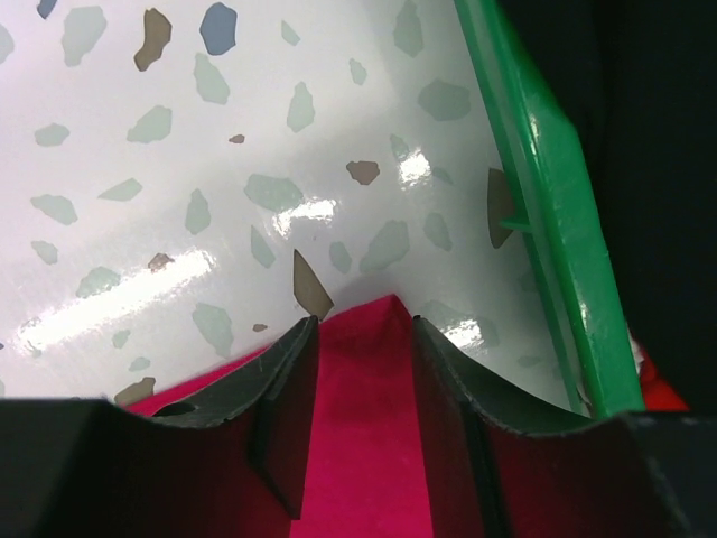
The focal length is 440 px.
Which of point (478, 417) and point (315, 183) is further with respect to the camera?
point (315, 183)

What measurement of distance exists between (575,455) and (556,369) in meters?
0.142

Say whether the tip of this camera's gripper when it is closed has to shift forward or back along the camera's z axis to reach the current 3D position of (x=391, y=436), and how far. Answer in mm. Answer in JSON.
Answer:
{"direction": "forward", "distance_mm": 20}

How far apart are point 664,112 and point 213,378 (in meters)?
0.155

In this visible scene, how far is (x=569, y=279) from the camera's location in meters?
0.098

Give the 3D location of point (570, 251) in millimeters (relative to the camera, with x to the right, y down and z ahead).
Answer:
(44, -5, 96)

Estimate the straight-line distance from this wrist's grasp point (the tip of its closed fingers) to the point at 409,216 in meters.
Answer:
0.043

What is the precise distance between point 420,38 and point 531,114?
0.243ft

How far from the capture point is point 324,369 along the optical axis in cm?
16.5

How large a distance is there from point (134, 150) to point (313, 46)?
0.230 ft

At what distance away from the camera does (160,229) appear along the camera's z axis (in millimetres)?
154

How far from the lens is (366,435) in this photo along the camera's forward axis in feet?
0.554

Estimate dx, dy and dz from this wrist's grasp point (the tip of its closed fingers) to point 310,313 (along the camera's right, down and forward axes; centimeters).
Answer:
(-1.9, -0.4, 1.2)

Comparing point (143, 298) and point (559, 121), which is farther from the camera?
point (143, 298)

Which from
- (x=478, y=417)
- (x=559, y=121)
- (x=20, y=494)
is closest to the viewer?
(x=20, y=494)

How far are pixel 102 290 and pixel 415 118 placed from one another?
5.00 inches

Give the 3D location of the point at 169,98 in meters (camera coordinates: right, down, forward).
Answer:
(-0.066, -0.060, 0.147)

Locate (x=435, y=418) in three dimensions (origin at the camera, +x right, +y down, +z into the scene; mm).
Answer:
(15, 31, 96)

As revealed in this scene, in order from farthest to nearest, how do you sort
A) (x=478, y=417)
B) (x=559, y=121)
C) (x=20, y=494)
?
(x=559, y=121) > (x=478, y=417) > (x=20, y=494)

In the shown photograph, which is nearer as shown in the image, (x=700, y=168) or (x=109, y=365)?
(x=700, y=168)

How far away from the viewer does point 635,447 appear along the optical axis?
32mm

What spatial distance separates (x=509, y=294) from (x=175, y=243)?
122mm

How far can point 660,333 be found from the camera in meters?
0.109

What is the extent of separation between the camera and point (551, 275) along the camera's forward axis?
0.103 metres

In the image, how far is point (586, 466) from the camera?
1.48 inches

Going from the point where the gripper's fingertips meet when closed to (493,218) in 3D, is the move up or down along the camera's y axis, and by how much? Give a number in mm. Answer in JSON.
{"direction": "up", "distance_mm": 39}

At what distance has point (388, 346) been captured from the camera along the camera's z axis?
0.535ft
